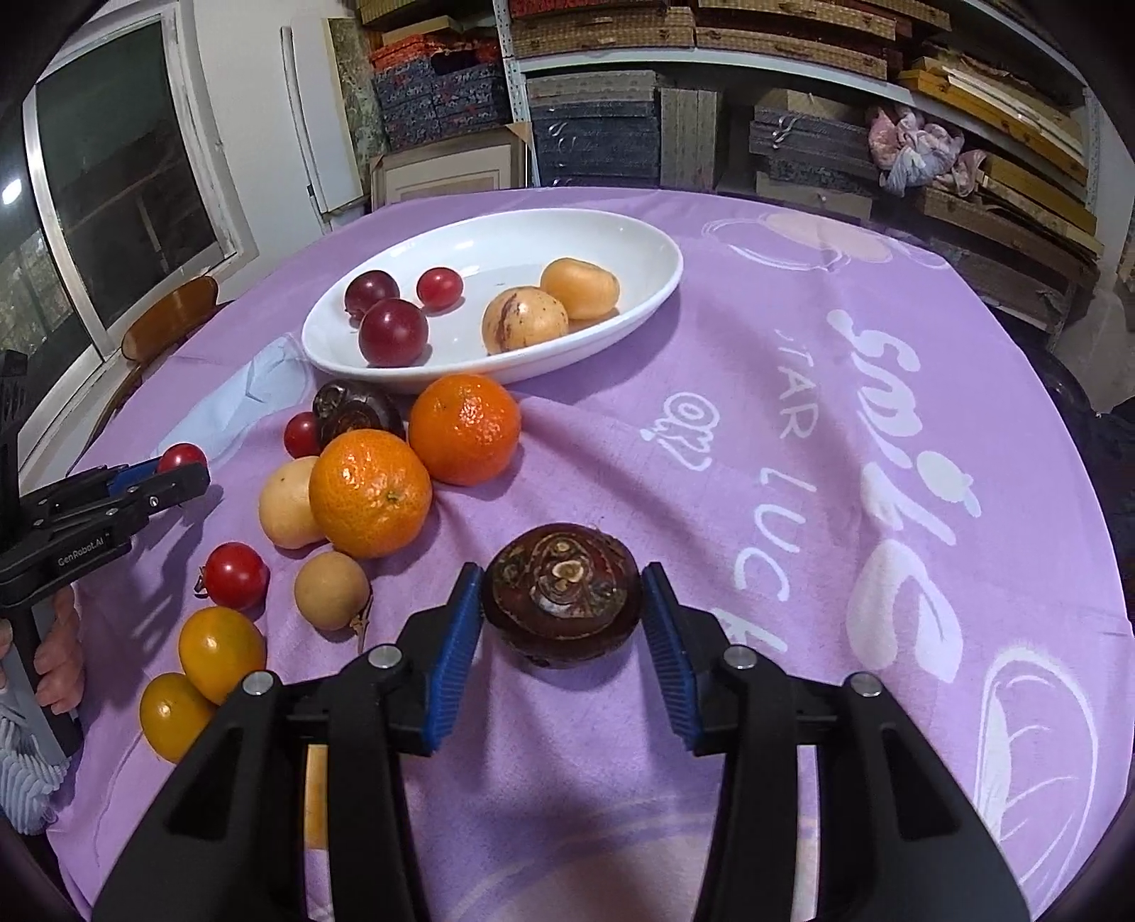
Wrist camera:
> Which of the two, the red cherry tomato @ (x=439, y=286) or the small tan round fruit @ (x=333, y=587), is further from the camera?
the red cherry tomato
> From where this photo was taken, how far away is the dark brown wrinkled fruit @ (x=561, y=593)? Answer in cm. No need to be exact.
10 cm
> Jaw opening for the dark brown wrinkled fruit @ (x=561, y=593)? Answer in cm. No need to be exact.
4 cm
